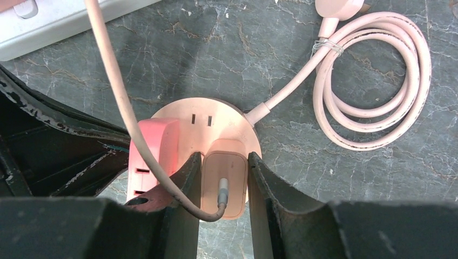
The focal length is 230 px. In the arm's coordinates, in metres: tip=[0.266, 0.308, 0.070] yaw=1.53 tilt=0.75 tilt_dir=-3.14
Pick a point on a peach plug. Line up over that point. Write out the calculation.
Peach plug: pixel (235, 178)
Where the gripper would land: (225, 156)
Gap right in the picture ≈ 0.006 m
Gap up in the picture ≈ -0.010 m
Picture right, in the arm's axes = (cos(yaw), sin(yaw)) = (cos(1.53), sin(1.53)) = (0.041, 0.999)
Picture up, in the arm's axes = (-sin(yaw), cos(yaw)) = (-0.999, 0.041)
Move = gap right × picture right + gap up × picture up = 0.006 × (0.041, 0.999) + (-0.010) × (-0.999, 0.041) = (0.010, 0.006) m
Goal = tip + move = (0.266, 0.308) + (0.010, 0.006) = (0.276, 0.314) m
Length of the move = √(0.010² + 0.006²) = 0.012 m
Lined up before the move (within 0.02 m)? 0.012 < 0.02, so yes
